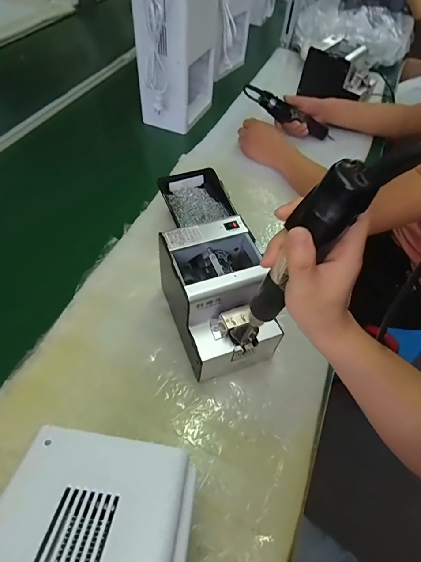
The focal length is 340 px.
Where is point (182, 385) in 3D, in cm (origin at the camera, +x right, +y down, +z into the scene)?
(-4.1, 15.4, 50.6)

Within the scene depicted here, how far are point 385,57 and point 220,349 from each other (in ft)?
4.410

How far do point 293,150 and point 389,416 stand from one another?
1.947 feet

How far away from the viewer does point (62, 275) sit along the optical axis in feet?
2.613

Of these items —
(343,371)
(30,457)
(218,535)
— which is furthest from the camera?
(218,535)

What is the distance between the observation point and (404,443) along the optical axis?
350mm

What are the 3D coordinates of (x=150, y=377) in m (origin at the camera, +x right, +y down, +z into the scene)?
(-0.090, 0.144, 0.516)

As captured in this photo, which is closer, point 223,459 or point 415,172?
point 223,459

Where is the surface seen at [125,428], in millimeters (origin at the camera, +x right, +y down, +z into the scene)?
(-116, 201, 468)

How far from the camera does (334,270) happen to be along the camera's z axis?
0.950 ft

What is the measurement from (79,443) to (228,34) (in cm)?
108.3

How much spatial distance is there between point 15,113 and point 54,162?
511mm

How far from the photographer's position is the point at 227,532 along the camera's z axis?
0.406 m

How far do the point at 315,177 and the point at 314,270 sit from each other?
1.713ft

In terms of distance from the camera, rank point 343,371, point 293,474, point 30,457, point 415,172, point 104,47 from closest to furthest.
point 30,457, point 343,371, point 293,474, point 415,172, point 104,47

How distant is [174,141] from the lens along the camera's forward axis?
0.995 m

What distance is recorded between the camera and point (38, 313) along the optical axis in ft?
2.486

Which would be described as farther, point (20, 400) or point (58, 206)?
point (58, 206)

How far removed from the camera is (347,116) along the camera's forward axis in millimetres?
898

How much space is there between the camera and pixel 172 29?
0.747 m

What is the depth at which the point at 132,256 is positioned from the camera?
617mm

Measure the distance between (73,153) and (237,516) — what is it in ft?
2.507

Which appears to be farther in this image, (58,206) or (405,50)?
(405,50)
